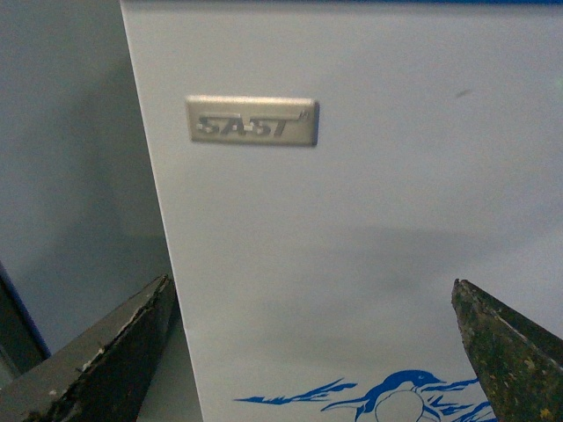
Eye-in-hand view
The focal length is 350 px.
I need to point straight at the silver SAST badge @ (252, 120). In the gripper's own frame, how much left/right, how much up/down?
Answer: It's 2.3 centimeters left and 2.1 centimeters up in the gripper's frame.
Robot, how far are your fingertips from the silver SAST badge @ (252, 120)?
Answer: Looks like 11.2 centimeters.
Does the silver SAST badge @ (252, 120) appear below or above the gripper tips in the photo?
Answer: In the photo, the silver SAST badge @ (252, 120) is above the gripper tips.
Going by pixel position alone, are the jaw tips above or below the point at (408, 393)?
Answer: In the frame, the jaw tips are above the point at (408, 393).
